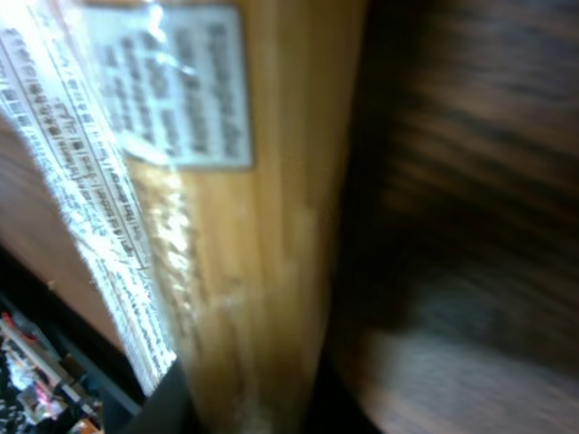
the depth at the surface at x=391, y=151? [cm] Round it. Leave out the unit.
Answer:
7
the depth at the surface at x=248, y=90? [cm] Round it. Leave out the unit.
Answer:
4
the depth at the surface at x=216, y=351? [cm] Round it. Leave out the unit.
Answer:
6
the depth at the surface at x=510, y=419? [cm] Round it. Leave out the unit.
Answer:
9
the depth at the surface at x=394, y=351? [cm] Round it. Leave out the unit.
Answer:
10
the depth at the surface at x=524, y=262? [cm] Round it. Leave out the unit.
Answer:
6
